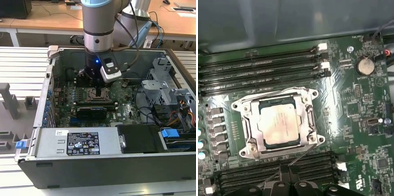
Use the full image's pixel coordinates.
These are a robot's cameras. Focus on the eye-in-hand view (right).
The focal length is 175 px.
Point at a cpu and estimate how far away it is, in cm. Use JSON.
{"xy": [278, 125], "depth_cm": 19.9}
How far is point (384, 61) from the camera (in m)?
0.215
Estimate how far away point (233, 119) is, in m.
0.202
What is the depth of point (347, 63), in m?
0.211
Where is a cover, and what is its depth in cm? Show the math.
Location: (307, 118)
Edges: (243, 129), (314, 116)
Size in the image = √((314 - 243)² + (129 - 116)²) = 72 px
Actual size ≈ 8.3 cm
Distance = focal length · actual size / size in the image = 175 · 8.3 / 72 = 20.2 cm
